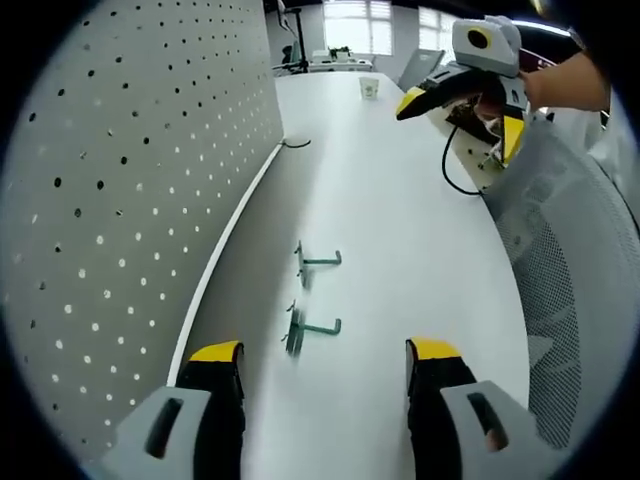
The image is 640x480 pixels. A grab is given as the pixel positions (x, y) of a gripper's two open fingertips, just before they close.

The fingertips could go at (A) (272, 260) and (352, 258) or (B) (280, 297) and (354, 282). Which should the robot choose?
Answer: A

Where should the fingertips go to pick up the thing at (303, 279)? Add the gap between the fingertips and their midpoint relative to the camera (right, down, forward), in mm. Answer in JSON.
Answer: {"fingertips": [[286, 275], [328, 249]], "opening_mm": 51, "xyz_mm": [-15, 17, 207]}

